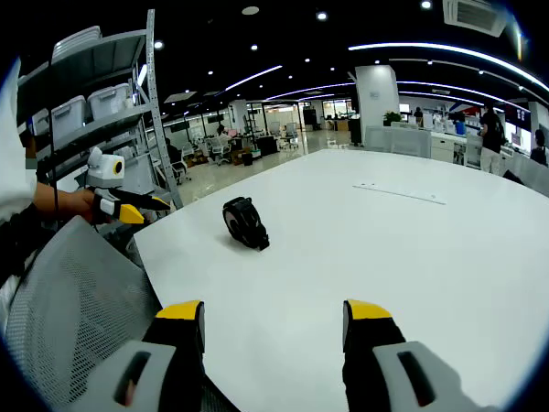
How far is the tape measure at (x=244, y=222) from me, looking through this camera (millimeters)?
342 millimeters.

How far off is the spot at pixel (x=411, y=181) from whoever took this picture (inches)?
21.0 inches.

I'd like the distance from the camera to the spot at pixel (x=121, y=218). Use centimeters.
23.7 centimeters.

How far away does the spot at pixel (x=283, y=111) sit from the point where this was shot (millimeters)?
5162 millimeters.

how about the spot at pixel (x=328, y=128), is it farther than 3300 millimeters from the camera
Yes.

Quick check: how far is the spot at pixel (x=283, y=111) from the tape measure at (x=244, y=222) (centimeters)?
557.7 centimeters.

